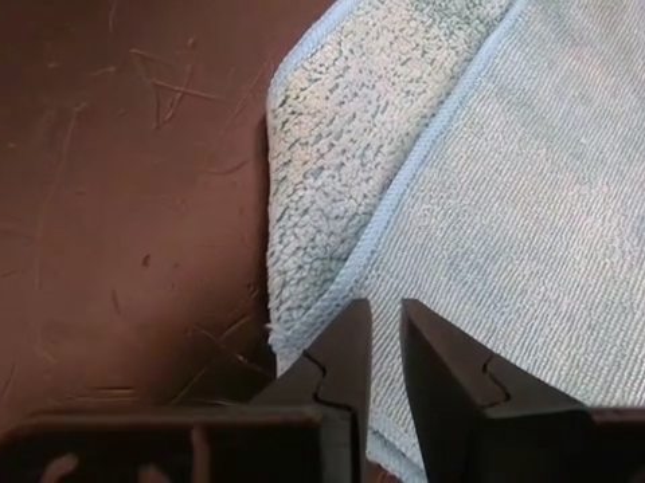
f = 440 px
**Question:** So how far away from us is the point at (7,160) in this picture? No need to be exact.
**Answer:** The point at (7,160) sits about 12 cm away.

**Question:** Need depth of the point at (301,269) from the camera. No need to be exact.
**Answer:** That's 12 cm.

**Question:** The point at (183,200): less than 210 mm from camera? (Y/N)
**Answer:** Y

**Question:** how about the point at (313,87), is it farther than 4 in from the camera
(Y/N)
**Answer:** Y

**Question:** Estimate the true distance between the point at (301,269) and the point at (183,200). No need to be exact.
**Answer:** approx 4 cm

